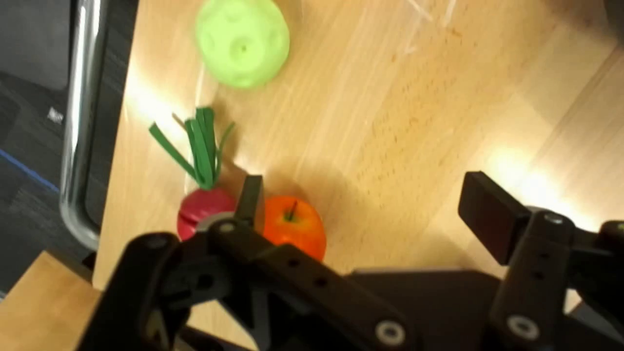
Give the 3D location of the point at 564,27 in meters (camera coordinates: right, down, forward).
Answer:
(0.177, -0.105, 0.251)

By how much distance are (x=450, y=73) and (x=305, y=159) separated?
0.13 meters

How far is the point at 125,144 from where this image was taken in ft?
1.09

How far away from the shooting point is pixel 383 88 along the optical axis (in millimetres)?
281

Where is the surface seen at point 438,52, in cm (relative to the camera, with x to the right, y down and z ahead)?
(9.4, -9.3, 26.8)

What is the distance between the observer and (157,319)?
3.23 inches

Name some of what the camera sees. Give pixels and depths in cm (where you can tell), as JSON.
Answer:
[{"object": "radish", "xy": [204, 209]}, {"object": "red-orange fruit", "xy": [295, 226], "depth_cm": 28.1}]

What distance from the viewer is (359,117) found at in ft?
0.96

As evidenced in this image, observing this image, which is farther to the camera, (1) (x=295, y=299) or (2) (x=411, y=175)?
(2) (x=411, y=175)

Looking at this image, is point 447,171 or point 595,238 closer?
point 595,238

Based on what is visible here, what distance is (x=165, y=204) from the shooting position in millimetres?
347

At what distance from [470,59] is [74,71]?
1.127 feet

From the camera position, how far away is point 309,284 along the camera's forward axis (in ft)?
0.26

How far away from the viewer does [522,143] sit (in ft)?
0.93

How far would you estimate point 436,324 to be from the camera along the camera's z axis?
0.248 ft

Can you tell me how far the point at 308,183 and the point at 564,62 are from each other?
0.21 m

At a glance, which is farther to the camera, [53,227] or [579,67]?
[53,227]

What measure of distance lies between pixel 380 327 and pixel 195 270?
0.186 ft
